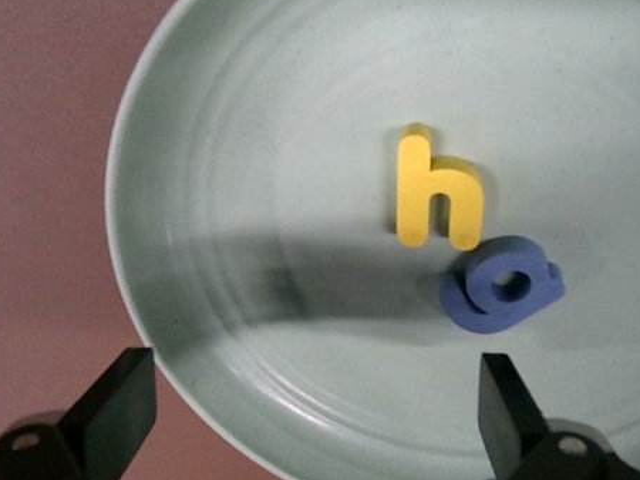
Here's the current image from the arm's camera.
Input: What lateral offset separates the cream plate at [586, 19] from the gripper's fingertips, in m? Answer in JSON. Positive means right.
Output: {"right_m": 0.067}
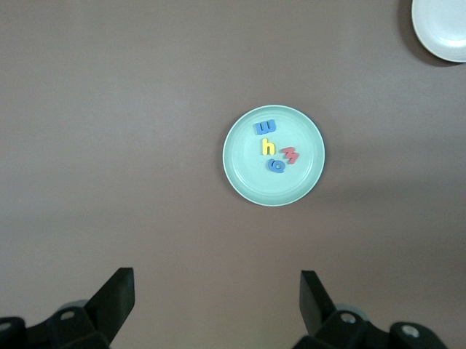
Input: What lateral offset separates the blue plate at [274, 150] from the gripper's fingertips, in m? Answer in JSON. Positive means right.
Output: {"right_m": 0.087}
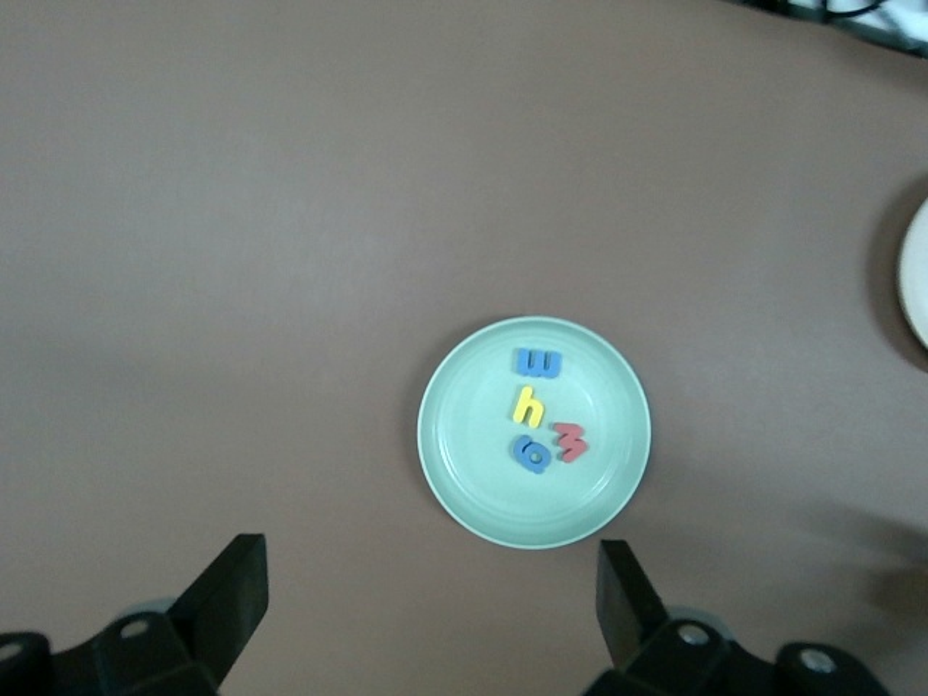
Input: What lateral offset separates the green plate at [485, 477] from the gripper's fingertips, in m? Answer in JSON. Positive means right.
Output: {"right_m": 0.024}
